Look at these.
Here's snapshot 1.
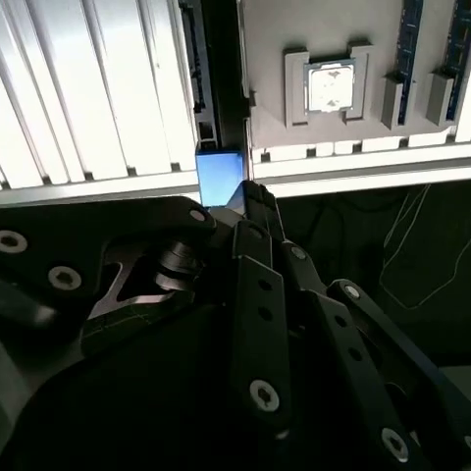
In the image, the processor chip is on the right.
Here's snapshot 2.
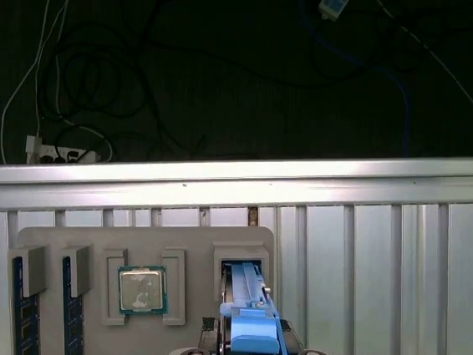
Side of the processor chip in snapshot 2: left.
